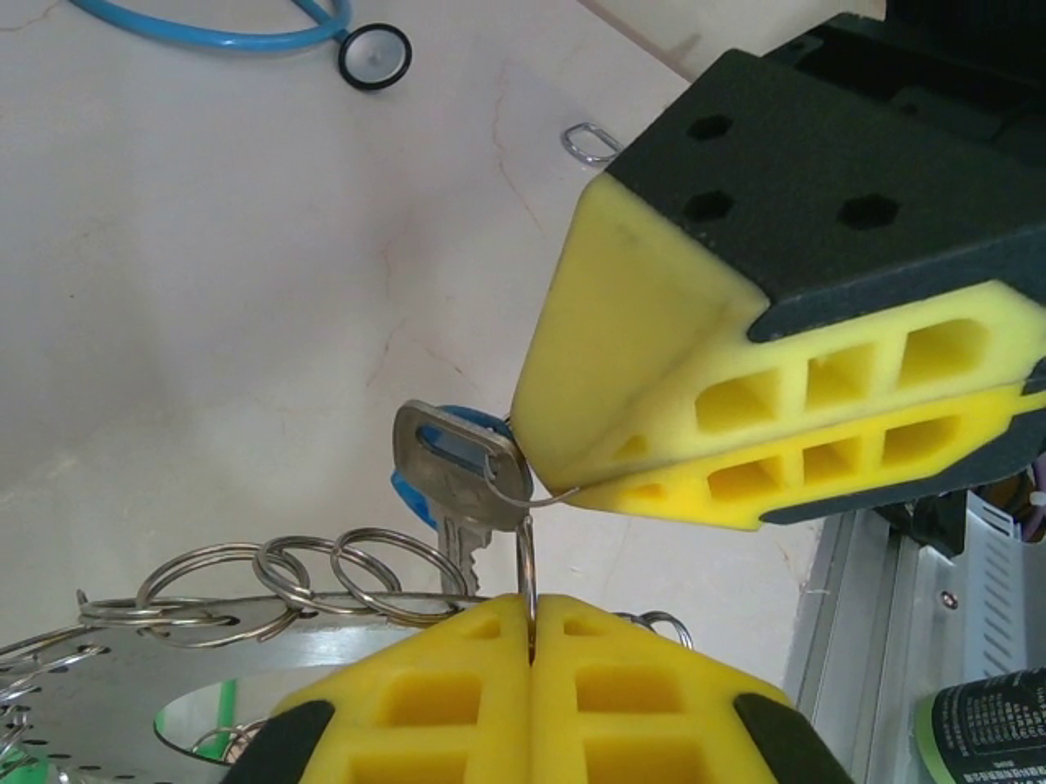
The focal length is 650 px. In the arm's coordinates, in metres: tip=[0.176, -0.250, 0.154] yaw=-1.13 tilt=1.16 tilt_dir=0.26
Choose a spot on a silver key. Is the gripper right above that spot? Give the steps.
Silver key: pixel (463, 471)
Where the gripper would land: (362, 770)
Error right in the picture ≈ -0.012 m (measured parallel to the ground, though from here the point appears right of the landing spot)
Error up in the picture ≈ 0.026 m
Picture right, in the arm's axes = (cos(yaw), sin(yaw)) = (cos(-1.13), sin(-1.13)) = (0.427, -0.904)
Picture up, in the arm's axes = (-sin(yaw), cos(yaw)) = (0.904, 0.427)
Move = error right × picture right + error up × picture up = -0.012 × (0.427, -0.904) + 0.026 × (0.904, 0.427) = (0.018, 0.022) m
New position = tip + move = (0.176, -0.250) + (0.018, 0.022) = (0.194, -0.228) m
Length of the move = √(0.018² + 0.022²) = 0.028 m
Lined up (within 0.02 m)? 0.028 ≥ 0.02, so no
